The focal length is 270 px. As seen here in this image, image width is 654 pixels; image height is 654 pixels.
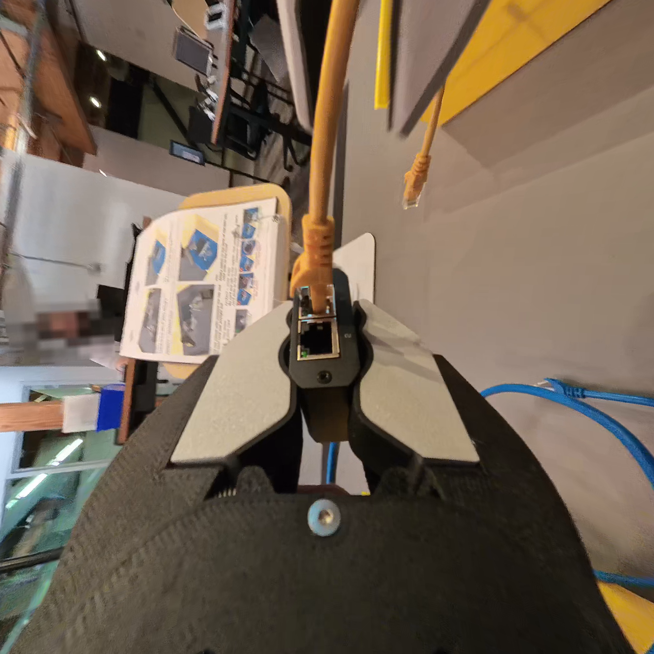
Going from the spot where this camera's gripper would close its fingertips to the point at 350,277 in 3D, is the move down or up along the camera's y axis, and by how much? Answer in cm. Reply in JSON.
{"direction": "up", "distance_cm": 8.9}

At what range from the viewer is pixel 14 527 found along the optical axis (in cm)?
327.4

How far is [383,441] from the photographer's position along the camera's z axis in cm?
6.6

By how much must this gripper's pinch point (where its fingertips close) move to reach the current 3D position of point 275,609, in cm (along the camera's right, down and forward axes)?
(-0.8, 5.1, -10.3)

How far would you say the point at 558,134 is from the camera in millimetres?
258

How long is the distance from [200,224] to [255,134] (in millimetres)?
2623

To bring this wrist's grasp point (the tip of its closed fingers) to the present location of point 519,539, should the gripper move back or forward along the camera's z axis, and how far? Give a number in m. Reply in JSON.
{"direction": "back", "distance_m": 0.093}

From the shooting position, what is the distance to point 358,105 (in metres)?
0.587

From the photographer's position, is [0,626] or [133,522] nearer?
[133,522]

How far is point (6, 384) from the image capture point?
2884mm

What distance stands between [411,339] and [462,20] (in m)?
0.079

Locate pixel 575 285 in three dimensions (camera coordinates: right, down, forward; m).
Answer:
(0.216, -0.036, 0.239)

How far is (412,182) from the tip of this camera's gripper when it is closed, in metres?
0.118

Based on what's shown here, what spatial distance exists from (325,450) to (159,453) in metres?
0.583

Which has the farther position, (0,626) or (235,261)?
(0,626)

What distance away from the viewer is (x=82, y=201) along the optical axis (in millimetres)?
3787

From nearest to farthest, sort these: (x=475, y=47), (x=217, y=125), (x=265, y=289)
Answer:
(x=475, y=47) < (x=265, y=289) < (x=217, y=125)

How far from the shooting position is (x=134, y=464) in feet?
0.201

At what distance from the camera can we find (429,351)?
9.4cm

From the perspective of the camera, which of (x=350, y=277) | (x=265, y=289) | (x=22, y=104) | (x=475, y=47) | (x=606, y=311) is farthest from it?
(x=22, y=104)

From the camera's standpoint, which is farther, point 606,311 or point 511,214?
point 511,214

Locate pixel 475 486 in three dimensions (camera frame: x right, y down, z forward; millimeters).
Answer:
(31, 33, 57)

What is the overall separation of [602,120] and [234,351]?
0.348 m

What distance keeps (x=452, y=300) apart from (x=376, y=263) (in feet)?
0.585

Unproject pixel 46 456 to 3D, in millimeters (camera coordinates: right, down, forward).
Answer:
(-4134, 1908, 4039)

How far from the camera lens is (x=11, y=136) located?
3.321 meters

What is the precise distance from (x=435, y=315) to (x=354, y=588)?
1.177ft
